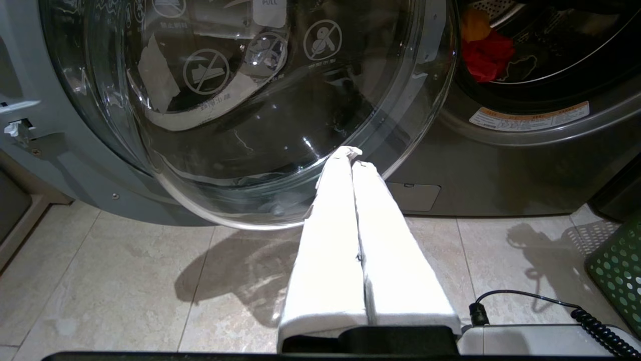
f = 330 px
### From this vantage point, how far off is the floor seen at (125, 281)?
The z-distance from the camera to the floor seen at (125, 281) is 78.2 cm.

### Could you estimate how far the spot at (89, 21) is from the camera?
From the lens, the spot at (89, 21) is about 25.6 cm away.

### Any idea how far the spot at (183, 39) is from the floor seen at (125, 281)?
Measured in 3D, the distance from the spot at (183, 39) to the floor seen at (125, 281) is 67.7 cm.

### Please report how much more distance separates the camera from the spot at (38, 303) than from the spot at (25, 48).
How much farther the spot at (38, 303) is than the spot at (25, 48) from the camera: 49.3 cm.

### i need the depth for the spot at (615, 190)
The camera's distance to the spot at (615, 190) comes out to 84.3 cm.

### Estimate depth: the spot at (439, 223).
Along the camera's viewing axis, the spot at (439, 223) is 88.8 cm out.

